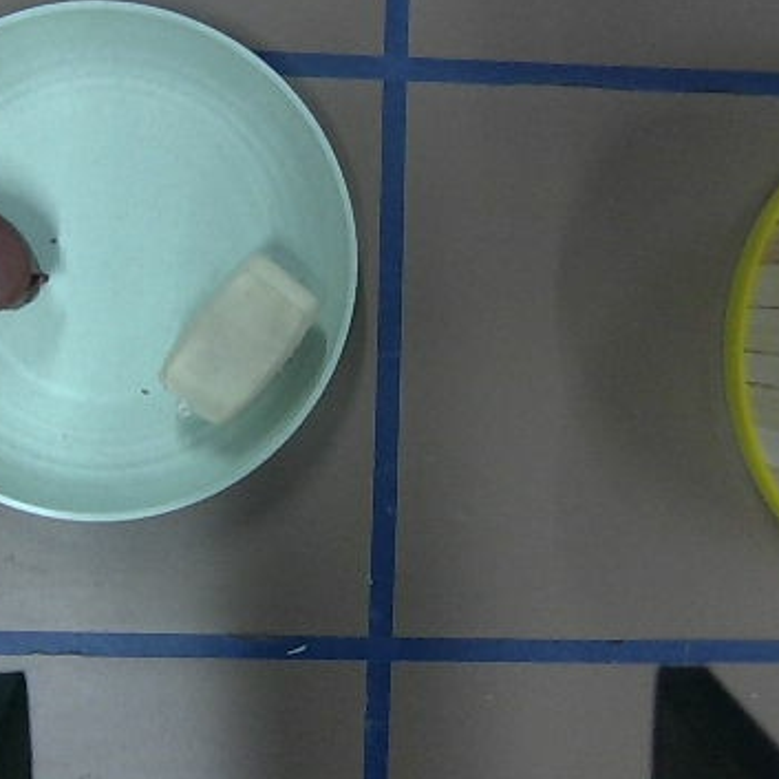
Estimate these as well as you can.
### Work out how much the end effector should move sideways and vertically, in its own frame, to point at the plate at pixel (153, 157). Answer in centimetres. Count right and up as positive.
[-5, 10]

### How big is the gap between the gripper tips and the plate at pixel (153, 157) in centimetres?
29

